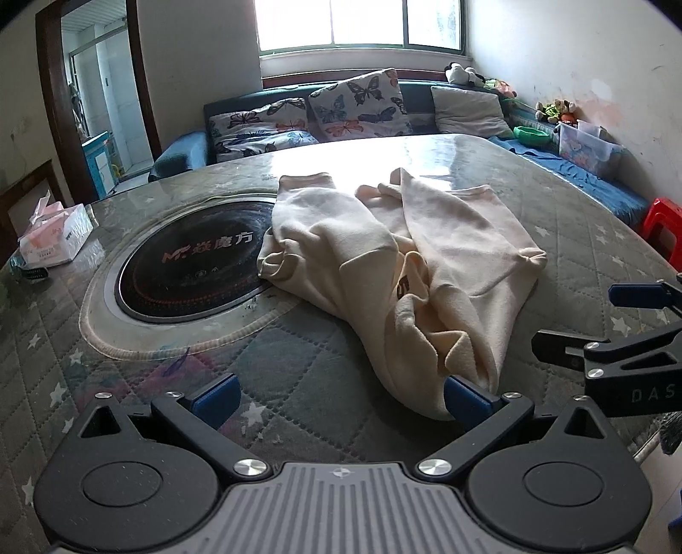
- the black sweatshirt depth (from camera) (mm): not in frame
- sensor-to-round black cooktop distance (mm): 314
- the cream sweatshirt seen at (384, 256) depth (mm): 196
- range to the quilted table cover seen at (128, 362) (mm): 212
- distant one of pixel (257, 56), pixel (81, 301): pixel (257, 56)
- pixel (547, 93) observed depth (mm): 1643
